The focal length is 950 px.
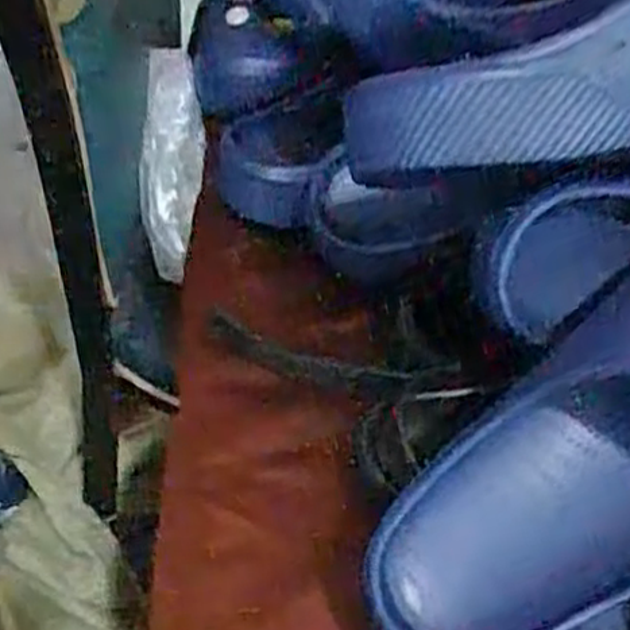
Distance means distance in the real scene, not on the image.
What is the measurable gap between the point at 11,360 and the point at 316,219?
60.0 cm

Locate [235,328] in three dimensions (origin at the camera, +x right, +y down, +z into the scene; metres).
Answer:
(-0.065, 0.012, 0.764)

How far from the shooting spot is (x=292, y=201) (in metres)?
0.649

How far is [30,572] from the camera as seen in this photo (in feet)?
3.155

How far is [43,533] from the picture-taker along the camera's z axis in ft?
3.196

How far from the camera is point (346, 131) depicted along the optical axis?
0.587m

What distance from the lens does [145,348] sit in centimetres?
80.4

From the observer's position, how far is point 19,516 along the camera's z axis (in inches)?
38.47

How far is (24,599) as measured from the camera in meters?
0.953

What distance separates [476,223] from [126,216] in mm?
275

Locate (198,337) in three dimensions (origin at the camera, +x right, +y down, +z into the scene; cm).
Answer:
(-9.6, 2.0, 78.3)

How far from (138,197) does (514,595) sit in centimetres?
45.2

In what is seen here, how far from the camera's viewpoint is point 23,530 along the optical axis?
975mm

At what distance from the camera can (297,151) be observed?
62.4 centimetres

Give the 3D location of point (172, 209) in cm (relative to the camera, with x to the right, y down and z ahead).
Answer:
(-11.0, -7.9, 73.4)

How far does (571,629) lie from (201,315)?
44.6 centimetres

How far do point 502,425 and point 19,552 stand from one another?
2.368ft
